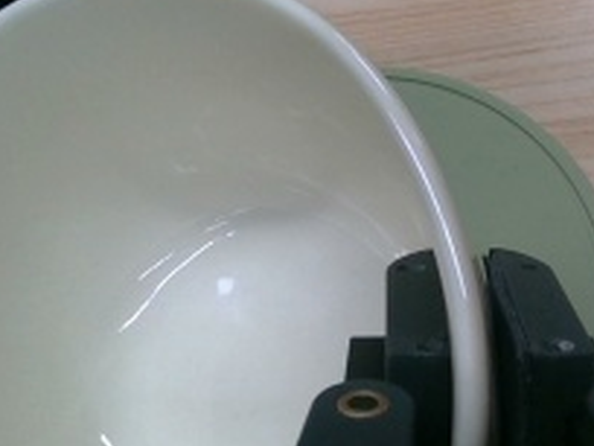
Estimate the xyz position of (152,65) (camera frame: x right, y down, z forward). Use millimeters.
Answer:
(-31, -35, 153)

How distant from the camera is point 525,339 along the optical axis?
0.236 ft

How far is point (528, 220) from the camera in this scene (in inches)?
5.77

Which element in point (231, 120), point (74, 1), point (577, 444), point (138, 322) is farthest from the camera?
point (138, 322)

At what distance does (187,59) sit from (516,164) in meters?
0.081

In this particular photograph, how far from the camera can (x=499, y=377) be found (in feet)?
0.256

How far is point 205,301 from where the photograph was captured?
0.589ft

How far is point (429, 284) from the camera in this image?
3.61 inches

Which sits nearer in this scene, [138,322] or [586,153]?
[586,153]

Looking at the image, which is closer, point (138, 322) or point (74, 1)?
point (74, 1)

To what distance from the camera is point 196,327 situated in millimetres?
178

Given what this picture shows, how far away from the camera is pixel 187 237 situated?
18.5 centimetres

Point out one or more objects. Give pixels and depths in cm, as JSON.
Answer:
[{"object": "cream bowl", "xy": [129, 298], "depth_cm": 18.7}, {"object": "pale green plate", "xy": [554, 223], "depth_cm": 14.3}]

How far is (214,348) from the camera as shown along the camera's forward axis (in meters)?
0.174

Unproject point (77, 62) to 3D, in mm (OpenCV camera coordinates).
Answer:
(-48, -36, 156)

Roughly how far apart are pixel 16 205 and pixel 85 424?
6.0cm

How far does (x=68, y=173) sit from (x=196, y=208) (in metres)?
0.033

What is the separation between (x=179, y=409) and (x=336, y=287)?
5.3 centimetres
